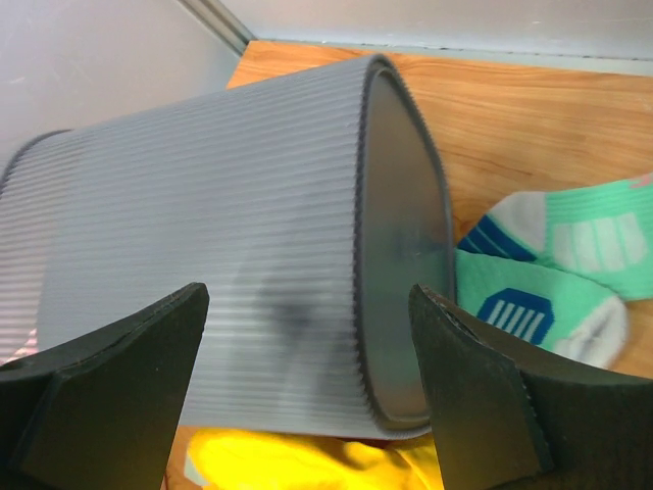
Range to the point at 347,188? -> 0.162 metres
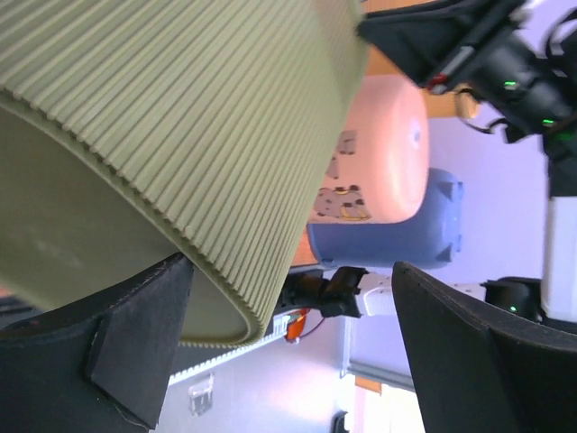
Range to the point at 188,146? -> 0.138 metres
